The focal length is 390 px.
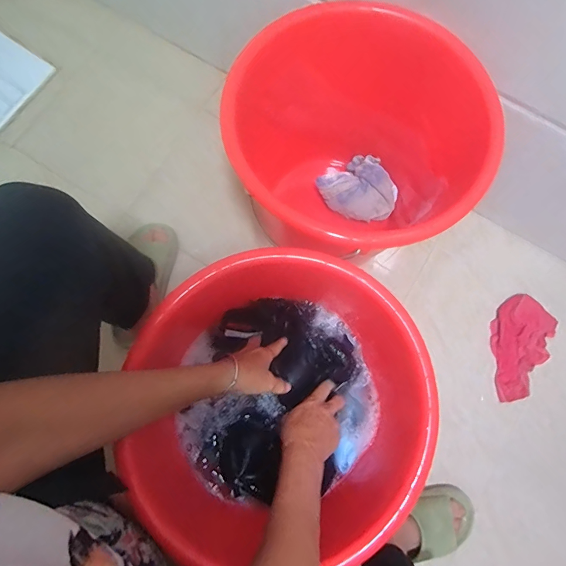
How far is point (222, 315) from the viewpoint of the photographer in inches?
22.97

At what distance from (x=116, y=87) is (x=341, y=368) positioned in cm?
82.6

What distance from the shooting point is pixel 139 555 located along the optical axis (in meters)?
0.334

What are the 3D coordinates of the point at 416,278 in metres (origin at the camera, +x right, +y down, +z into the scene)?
(0.280, -0.009, 0.823)

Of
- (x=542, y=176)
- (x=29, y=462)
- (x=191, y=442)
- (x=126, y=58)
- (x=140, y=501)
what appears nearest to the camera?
(x=29, y=462)

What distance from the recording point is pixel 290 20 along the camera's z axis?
1.778ft

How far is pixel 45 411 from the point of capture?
0.312m

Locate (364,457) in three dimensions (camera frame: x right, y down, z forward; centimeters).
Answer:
(11.5, 24.7, 55.2)

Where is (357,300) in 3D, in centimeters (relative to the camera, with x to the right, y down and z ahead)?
(12.0, 2.9, 63.4)

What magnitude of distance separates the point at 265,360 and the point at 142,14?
4.457ft

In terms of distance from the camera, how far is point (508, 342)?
0.779 metres

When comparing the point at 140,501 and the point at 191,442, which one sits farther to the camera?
the point at 191,442

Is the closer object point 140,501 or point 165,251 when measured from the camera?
point 140,501

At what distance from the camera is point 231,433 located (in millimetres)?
555

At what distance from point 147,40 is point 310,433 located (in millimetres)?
925

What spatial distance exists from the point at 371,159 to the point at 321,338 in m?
0.406

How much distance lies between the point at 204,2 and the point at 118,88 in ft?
1.966

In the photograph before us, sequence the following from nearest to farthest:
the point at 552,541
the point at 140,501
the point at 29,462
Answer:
1. the point at 29,462
2. the point at 140,501
3. the point at 552,541

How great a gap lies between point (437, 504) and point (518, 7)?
74.5cm

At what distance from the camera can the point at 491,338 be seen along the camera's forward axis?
0.796 metres

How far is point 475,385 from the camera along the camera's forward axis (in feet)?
2.516

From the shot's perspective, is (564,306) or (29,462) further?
(564,306)

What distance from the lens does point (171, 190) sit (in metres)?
0.850
